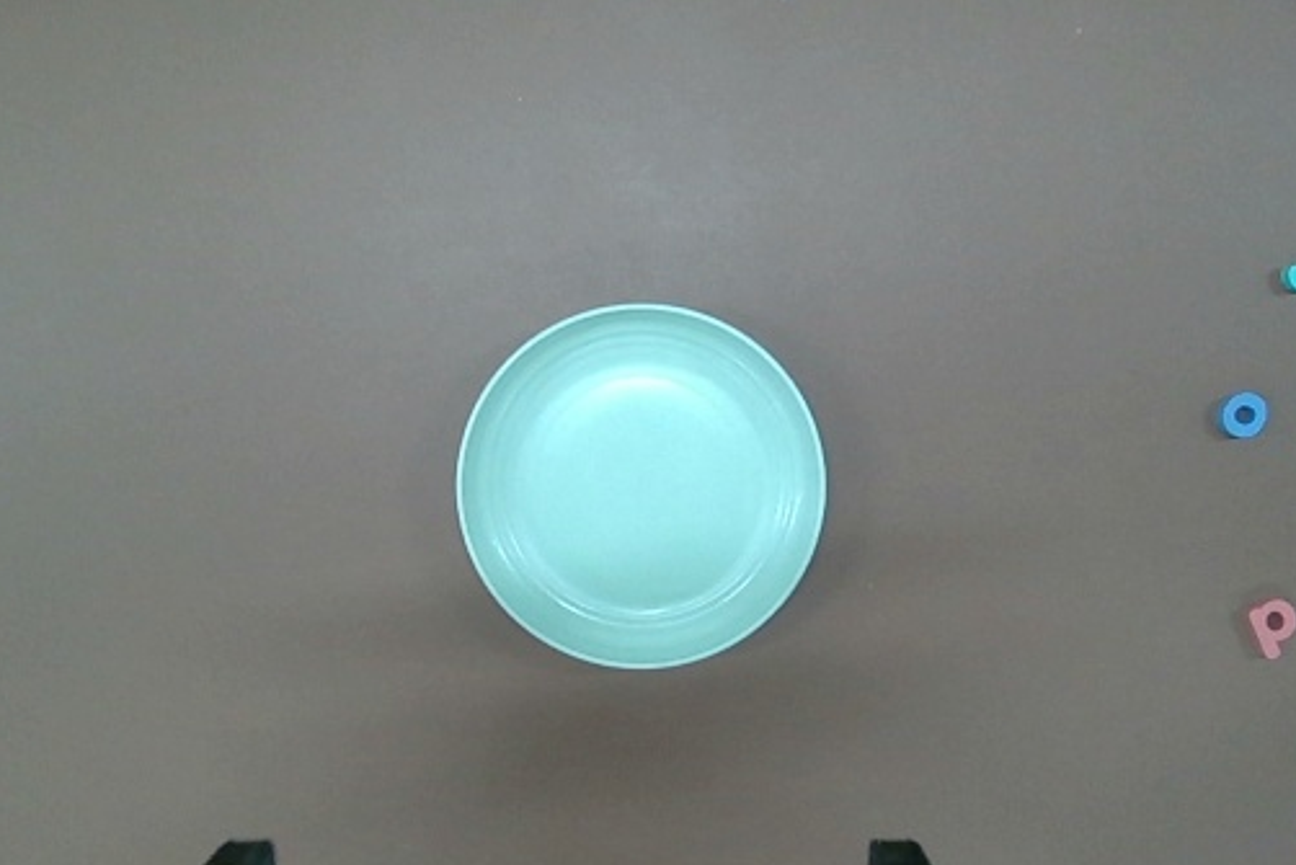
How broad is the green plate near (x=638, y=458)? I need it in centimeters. 19.6 cm
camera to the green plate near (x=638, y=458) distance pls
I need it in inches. 21.7 in
